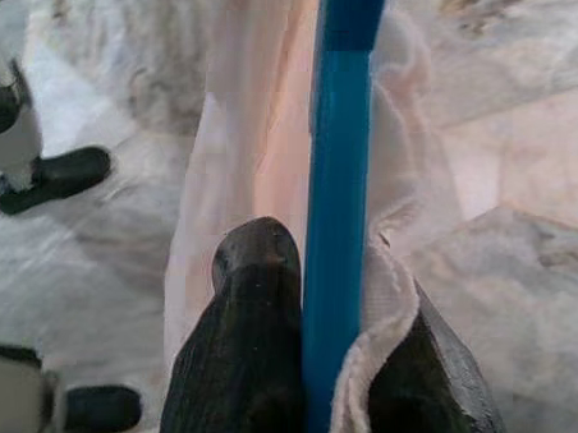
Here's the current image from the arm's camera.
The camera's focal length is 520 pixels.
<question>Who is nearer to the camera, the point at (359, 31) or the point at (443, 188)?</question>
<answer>the point at (359, 31)</answer>
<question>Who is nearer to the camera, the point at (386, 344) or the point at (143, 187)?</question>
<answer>the point at (386, 344)</answer>
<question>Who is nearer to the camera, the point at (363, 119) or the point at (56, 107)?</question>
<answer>the point at (363, 119)</answer>
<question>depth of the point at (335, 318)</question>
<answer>~6.2 cm</answer>
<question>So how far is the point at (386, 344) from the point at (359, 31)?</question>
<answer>~4.1 cm</answer>
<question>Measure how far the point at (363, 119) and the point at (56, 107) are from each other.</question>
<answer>~88.8 cm</answer>
